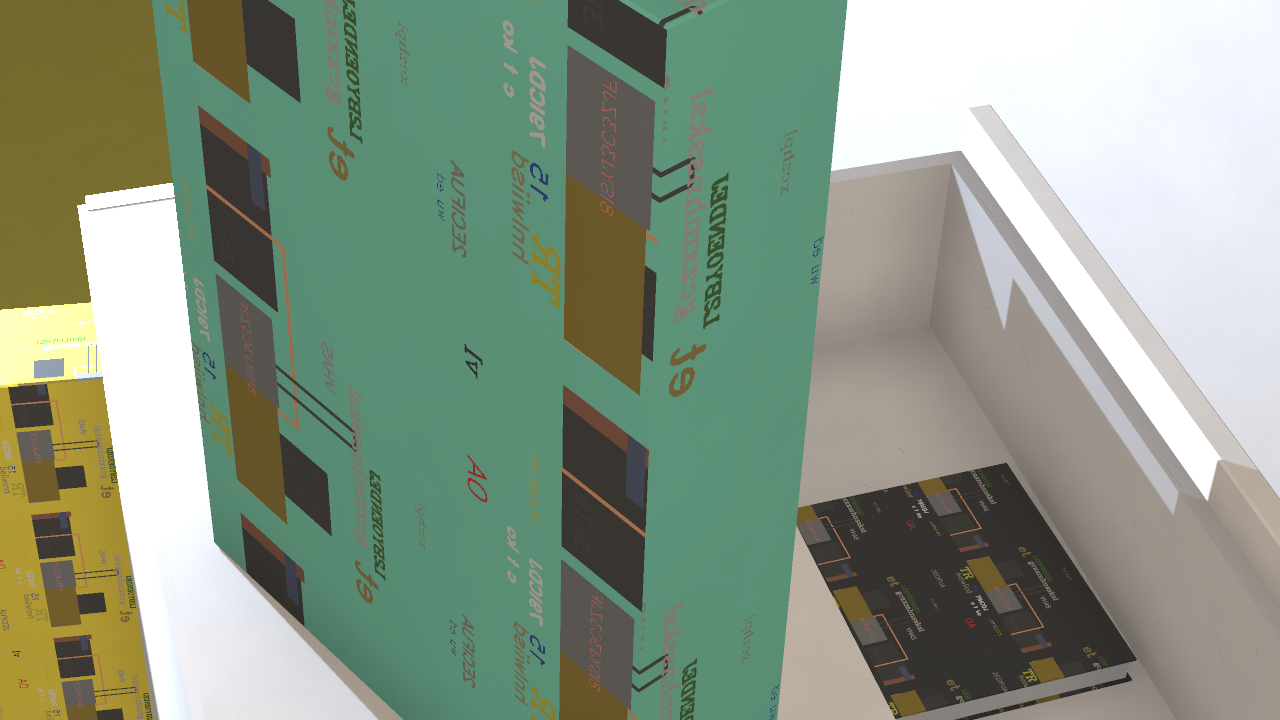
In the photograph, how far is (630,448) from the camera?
580mm

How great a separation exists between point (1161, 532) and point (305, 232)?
0.391 m

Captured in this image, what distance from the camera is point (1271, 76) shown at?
3.973ft

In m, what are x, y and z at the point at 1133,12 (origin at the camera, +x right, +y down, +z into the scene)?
(0.255, -0.180, 1.258)

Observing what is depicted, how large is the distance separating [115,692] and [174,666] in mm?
378

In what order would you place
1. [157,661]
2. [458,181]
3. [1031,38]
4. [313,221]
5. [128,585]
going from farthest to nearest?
[1031,38], [128,585], [157,661], [313,221], [458,181]

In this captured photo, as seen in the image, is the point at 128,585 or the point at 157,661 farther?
the point at 128,585

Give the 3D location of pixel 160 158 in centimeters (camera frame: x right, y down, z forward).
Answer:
(-58.0, -24.4, 294.6)

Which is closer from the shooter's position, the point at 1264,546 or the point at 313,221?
the point at 313,221

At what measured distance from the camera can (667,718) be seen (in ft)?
2.119

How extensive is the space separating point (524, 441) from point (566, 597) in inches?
1.82

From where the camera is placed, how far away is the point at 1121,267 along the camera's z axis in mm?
1345

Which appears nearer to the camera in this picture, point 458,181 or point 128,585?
point 458,181

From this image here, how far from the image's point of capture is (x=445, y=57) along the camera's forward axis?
1.868 feet

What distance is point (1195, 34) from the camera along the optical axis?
1.235m

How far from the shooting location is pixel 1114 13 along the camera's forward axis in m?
1.268

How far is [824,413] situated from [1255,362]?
1.157ft

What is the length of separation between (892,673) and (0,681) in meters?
0.459

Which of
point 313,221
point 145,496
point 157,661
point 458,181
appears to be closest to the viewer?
point 458,181

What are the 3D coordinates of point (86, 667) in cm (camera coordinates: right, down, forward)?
(-26.2, 14.6, 115.3)

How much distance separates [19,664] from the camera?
1.144m

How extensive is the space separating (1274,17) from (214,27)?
2.275 feet

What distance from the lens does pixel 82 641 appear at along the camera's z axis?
114.1 cm
